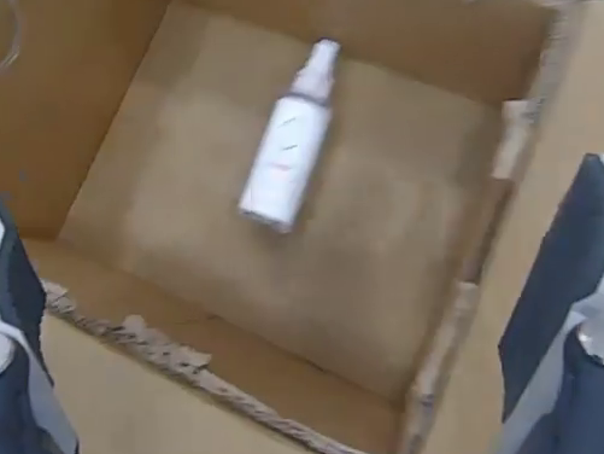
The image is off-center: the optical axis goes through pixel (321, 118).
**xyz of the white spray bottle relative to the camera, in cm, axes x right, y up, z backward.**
(-1.1, 0.6, -40.6)

